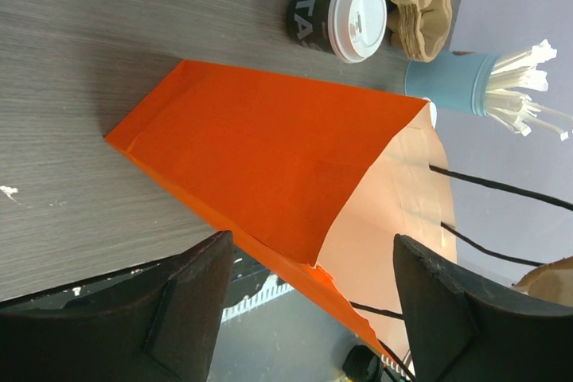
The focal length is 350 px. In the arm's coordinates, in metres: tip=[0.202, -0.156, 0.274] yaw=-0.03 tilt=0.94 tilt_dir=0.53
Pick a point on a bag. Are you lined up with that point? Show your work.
Bag: at (293, 157)
Spot straight below the gripper: (94, 133)
Offset right in the image ~ 0.038 m
Offset up in the image ~ 0.015 m (measured in the arm's xy plane; from this camera angle, the point appears below the landing spot)
Image right, in the arm's axes = (cos(yaw), sin(yaw)) = (cos(-0.03), sin(-0.03)) = (1.000, -0.030)
Image up, in the arm's axes = (-sin(yaw), cos(yaw)) = (0.030, 1.000)
Move = offset right * image right + offset up * image up = 0.038 * (1.000, -0.030) + 0.015 * (0.030, 1.000) = (0.038, 0.014) m
Goal = tip + move = (0.202, -0.156) + (0.038, 0.014) = (0.240, -0.142) m
Length of the move = sqrt(0.038**2 + 0.014**2) = 0.040 m
Lined up (within 0.02 m)? 0.040 >= 0.02, so no
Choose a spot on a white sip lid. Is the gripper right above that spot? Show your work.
White sip lid: at (358, 16)
Spot straight below the gripper: (94, 133)
Offset right in the image ~ 0.244 m
Offset up in the image ~ 0.097 m
Image right, in the arm's axes = (cos(yaw), sin(yaw)) = (cos(-0.03), sin(-0.03)) = (1.000, -0.030)
Image up, in the arm's axes = (-sin(yaw), cos(yaw)) = (0.030, 1.000)
Move = offset right * image right + offset up * image up = 0.244 * (1.000, -0.030) + 0.097 * (0.030, 1.000) = (0.247, 0.090) m
Goal = tip + move = (0.202, -0.156) + (0.247, 0.090) = (0.449, -0.066) m
Length of the move = sqrt(0.247**2 + 0.090**2) = 0.263 m
Lined up (within 0.02 m)? 0.263 >= 0.02, so no
